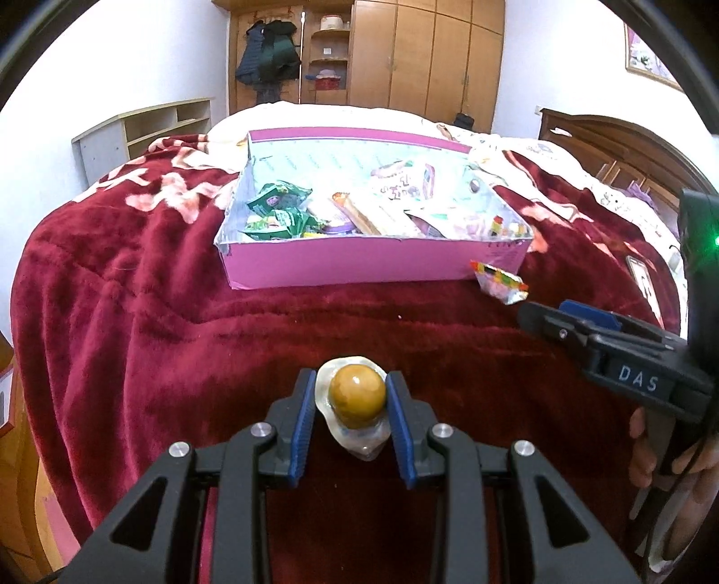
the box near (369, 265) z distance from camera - 20.2 cm.
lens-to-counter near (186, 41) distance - No counter visible.
